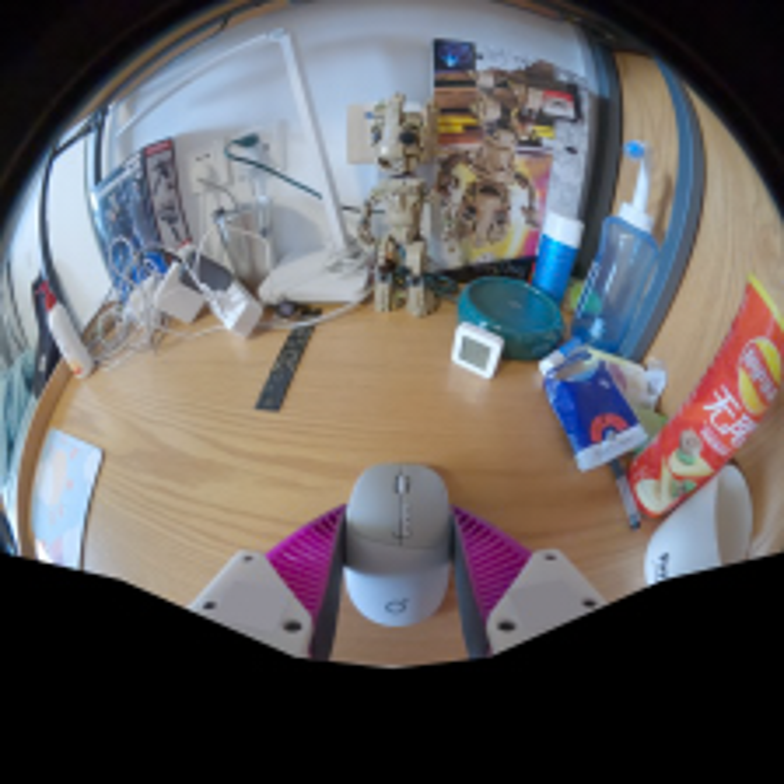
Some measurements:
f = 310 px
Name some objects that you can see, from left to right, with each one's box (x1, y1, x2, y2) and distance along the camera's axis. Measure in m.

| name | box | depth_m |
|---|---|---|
| white desk lamp | [116, 28, 368, 304] | 0.374 |
| white power adapter | [154, 262, 206, 322] | 0.321 |
| white power adapter | [210, 280, 262, 336] | 0.307 |
| black ruler | [256, 326, 315, 410] | 0.317 |
| robot figurine | [357, 94, 438, 315] | 0.220 |
| small white digital clock | [452, 322, 504, 378] | 0.267 |
| teal round container | [458, 276, 564, 360] | 0.299 |
| blue cylindrical bottle | [532, 210, 584, 304] | 0.271 |
| blue snack packet | [542, 350, 648, 472] | 0.215 |
| clear blue bottle | [570, 144, 658, 354] | 0.238 |

